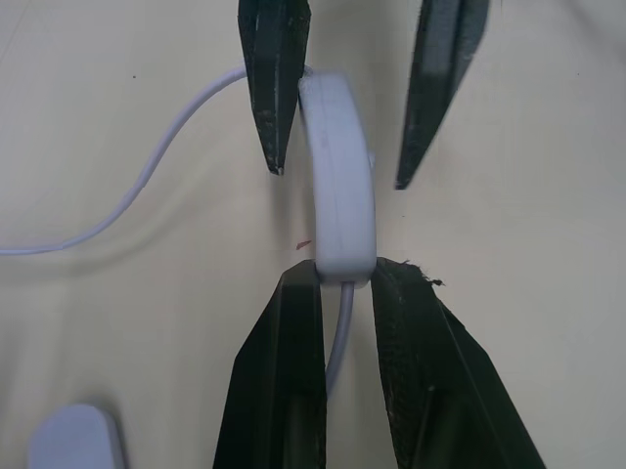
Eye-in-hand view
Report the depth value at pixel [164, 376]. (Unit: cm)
15.8 cm
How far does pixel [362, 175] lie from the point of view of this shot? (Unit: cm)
8.5 cm
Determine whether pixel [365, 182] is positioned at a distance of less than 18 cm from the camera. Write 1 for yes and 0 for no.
1
